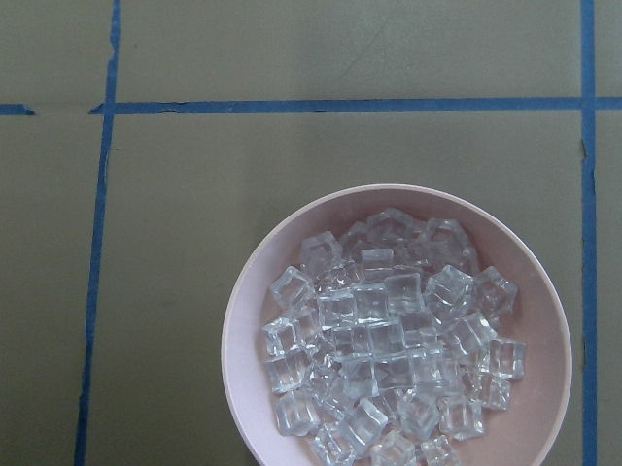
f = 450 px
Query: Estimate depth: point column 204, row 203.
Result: 15.3 inches
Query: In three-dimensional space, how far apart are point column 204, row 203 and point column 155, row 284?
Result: 3.3 inches
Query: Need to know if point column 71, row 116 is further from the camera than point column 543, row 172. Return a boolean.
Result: True
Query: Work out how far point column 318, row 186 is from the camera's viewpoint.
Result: 14.8 inches
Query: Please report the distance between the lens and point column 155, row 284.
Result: 15.3 inches
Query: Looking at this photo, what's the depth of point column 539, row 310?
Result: 10.7 inches
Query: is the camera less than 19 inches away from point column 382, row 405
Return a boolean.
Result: True
